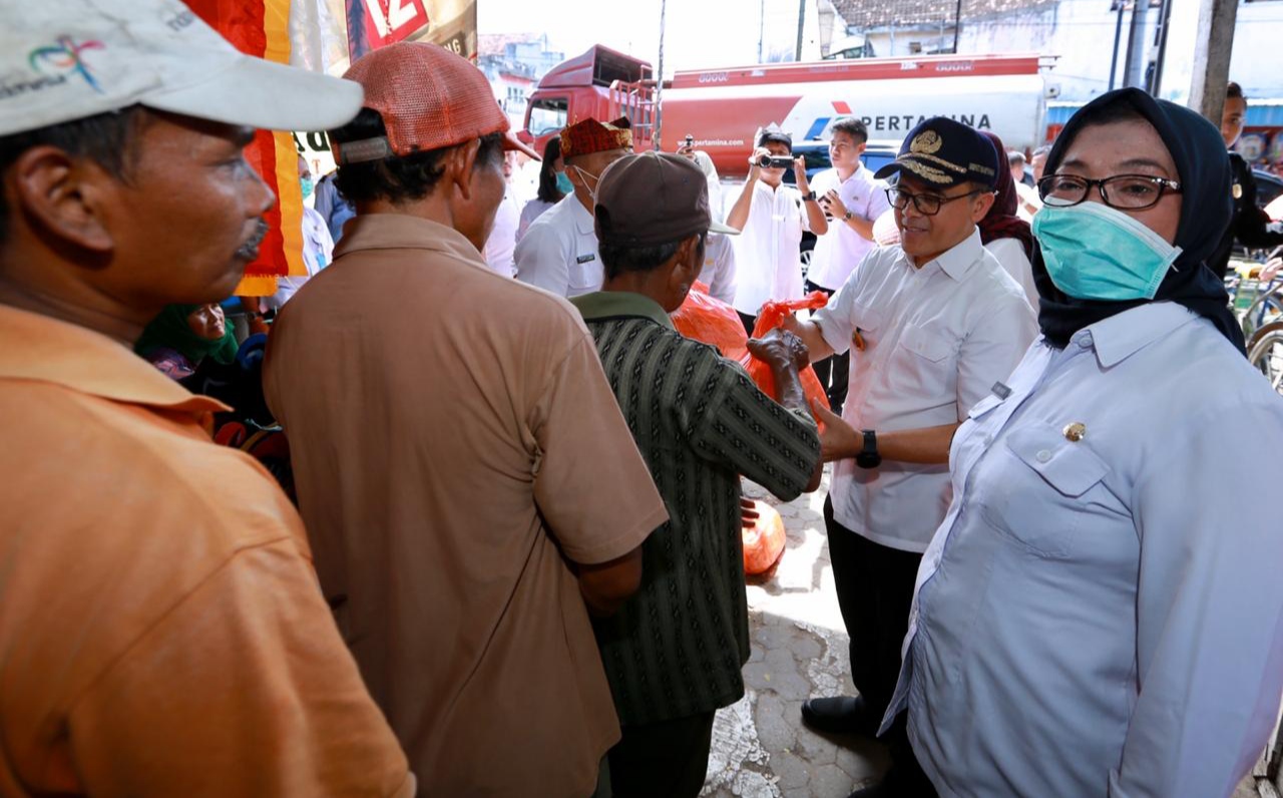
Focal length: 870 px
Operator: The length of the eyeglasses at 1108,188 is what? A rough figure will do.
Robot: 15 cm
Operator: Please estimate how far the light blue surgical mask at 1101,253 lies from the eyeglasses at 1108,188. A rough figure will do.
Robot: 7 cm
